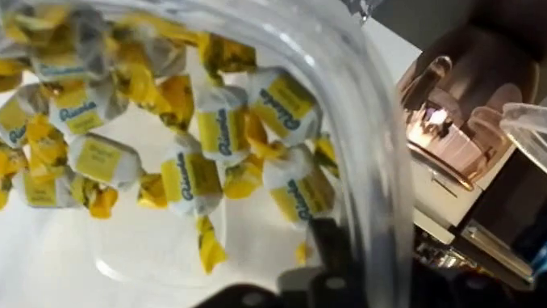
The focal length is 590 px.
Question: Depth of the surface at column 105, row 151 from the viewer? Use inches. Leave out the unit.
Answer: 8.3

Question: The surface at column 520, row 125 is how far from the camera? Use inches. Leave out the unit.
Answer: 14.4

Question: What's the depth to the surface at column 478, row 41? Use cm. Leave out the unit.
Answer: 43.7

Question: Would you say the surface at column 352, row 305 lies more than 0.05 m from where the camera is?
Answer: yes

